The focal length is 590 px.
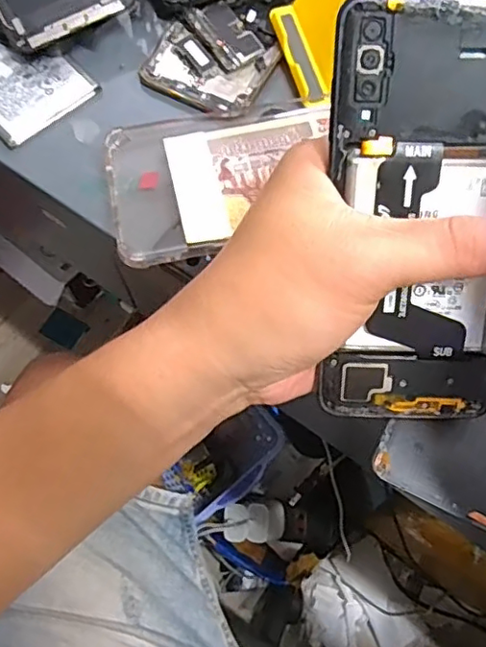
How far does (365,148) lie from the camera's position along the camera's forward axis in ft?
0.710

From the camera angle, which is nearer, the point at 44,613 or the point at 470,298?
the point at 470,298

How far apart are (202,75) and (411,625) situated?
2.830 feet

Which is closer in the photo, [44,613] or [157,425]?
[157,425]

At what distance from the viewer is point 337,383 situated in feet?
0.826

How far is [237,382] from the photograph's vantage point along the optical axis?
231mm

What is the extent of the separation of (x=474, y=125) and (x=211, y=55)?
188 mm

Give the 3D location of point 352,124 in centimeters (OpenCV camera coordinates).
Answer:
(4.0, -7.3, 21.4)

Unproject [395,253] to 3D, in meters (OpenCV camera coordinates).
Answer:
(0.052, -0.024, 0.201)

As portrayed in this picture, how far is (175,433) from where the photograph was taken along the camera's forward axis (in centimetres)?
24.7

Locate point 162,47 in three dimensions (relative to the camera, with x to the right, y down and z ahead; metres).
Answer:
(-0.047, -0.164, 0.349)

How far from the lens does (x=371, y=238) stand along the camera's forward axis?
0.656ft

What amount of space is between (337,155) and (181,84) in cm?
16.3

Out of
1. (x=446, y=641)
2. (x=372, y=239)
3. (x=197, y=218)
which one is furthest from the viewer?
(x=446, y=641)

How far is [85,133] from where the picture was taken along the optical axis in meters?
0.332

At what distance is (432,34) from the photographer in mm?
202

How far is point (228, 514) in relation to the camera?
0.706 meters

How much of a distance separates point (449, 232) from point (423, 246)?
11 mm

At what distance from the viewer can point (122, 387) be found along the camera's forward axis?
234mm

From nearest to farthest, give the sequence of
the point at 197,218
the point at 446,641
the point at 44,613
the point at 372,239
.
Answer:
1. the point at 372,239
2. the point at 197,218
3. the point at 44,613
4. the point at 446,641

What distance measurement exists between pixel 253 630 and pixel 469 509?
2.464 feet

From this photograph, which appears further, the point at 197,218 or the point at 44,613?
the point at 44,613

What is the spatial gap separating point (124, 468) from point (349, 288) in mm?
127
